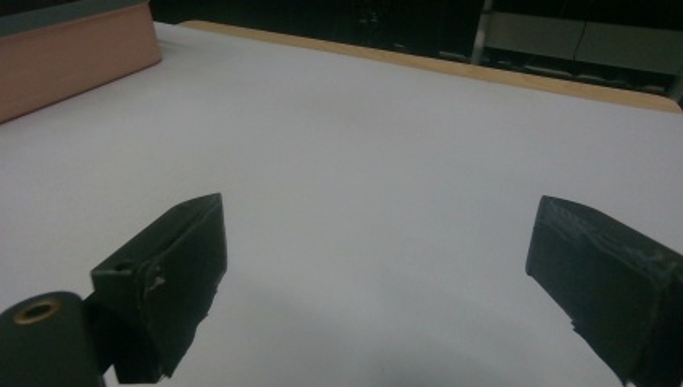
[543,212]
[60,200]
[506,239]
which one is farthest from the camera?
[60,200]

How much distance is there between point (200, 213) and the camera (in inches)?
3.09

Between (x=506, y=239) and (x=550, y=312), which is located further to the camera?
(x=506, y=239)

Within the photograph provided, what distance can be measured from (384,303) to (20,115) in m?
0.413

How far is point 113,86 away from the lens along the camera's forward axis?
414 millimetres

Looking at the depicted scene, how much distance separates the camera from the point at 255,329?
180 millimetres

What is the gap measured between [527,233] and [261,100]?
0.285 m

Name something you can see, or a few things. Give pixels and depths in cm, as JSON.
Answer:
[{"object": "tray", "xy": [71, 55], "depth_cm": 37.5}, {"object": "bare white sheet", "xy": [363, 162], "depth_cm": 28.8}]

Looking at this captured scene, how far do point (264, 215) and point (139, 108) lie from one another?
22.9 centimetres

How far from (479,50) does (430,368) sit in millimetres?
1711

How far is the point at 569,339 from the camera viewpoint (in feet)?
0.563

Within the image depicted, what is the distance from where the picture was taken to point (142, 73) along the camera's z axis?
44.4 cm

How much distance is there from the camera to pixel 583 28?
1.393 metres

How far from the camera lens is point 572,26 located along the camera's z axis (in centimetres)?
140.7

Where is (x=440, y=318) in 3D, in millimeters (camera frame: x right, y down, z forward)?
(52, 65, 182)

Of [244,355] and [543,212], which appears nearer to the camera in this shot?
[543,212]

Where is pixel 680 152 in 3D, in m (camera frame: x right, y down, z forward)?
(0.281, -0.033, 0.288)

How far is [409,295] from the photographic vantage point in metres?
0.192
